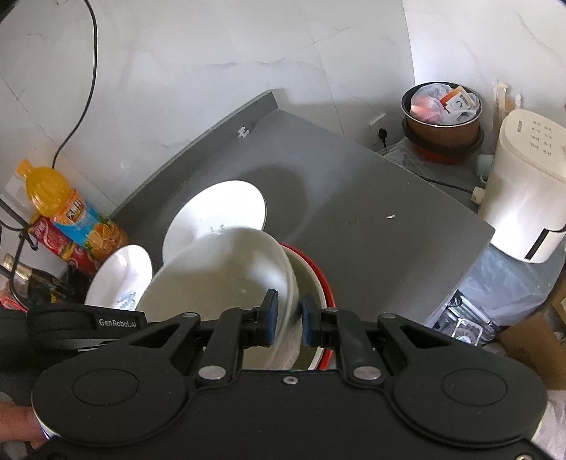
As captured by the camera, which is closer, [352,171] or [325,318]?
[325,318]

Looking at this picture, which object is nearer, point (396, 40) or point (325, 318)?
point (325, 318)

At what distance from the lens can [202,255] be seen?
20.5 centimetres

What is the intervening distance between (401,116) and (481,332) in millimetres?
748

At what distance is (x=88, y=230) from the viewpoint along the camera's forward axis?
37.5 cm

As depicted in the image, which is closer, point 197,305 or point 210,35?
point 197,305

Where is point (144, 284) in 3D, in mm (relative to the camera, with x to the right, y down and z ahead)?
(-239, 84, 377)

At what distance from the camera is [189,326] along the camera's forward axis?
0.080 meters

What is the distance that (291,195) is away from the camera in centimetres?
37.6

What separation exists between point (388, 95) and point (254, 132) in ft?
1.620

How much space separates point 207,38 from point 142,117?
0.197 m

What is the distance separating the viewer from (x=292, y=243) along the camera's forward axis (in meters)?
0.329

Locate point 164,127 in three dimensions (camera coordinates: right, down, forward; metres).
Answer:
(-0.248, -0.207, 0.445)

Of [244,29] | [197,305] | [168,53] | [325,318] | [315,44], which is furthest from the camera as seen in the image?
[315,44]

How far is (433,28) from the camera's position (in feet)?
1.690

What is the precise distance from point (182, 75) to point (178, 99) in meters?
0.049

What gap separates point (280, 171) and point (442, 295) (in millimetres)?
298

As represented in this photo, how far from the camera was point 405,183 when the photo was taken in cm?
32.0

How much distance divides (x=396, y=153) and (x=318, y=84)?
283 mm

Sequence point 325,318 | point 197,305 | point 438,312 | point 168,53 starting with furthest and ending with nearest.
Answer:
point 168,53 → point 438,312 → point 197,305 → point 325,318

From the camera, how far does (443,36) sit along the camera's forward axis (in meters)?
0.510

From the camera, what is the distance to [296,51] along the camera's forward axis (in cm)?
49.3

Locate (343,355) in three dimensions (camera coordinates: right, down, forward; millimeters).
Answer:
(14, 33, 65)
